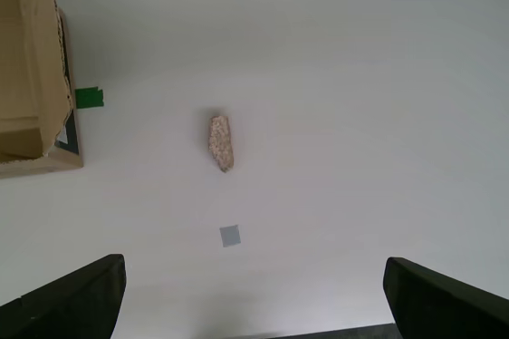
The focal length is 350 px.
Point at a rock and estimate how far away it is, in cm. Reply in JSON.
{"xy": [220, 132], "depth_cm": 42.4}
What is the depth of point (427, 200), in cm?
46.8
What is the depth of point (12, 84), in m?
0.436
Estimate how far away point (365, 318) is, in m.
0.463
